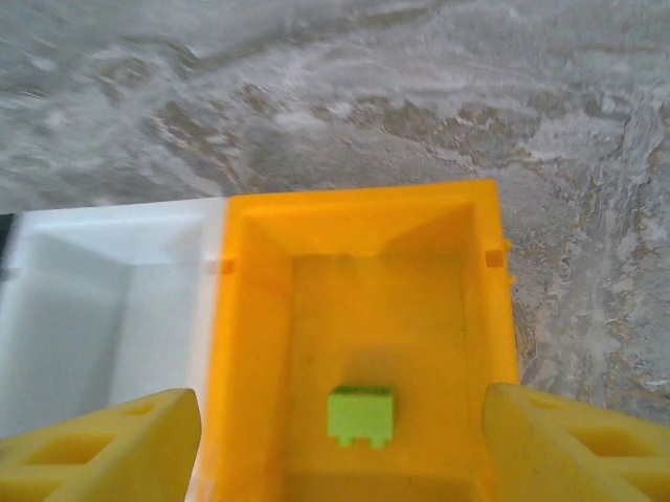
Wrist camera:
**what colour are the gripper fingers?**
The gripper fingers are yellow.

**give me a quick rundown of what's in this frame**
A wrist or hand-held camera looks down past yellow gripper fingers at an orange bin holding a small green block, with a white bin to its left on a grey marbled surface.

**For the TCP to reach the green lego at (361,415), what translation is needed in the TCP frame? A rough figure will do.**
Right by 0.01 metres, down by 0.08 metres, forward by 0.07 metres.

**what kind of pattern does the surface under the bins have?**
It has a streaky, marbled stone-like pattern.

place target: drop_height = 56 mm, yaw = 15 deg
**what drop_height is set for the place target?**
The drop_height is set to 56 mm.

